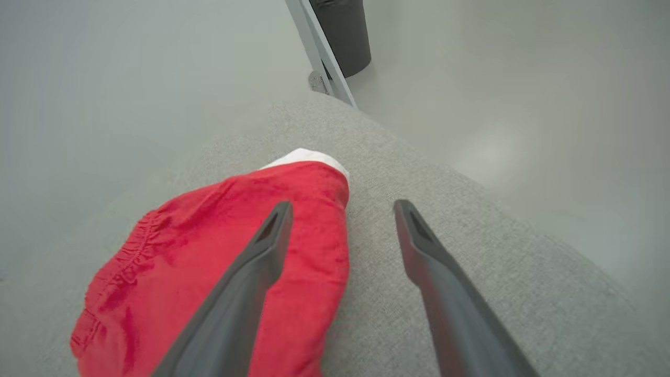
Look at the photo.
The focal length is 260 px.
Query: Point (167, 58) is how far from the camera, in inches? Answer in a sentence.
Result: The range from the camera to point (167, 58) is 19.5 inches.
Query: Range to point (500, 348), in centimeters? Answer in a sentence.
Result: From the viewpoint of this photo, point (500, 348) is 5.1 centimeters away.
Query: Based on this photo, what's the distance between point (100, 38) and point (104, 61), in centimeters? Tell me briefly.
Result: Straight-line distance, point (100, 38) to point (104, 61): 3.8 centimeters.
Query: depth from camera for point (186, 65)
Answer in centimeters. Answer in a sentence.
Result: The camera is separated from point (186, 65) by 51.8 centimeters.
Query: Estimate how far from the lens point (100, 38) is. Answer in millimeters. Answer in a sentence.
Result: Point (100, 38) appears at a camera distance of 424 millimeters.
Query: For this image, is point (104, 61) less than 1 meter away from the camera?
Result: yes
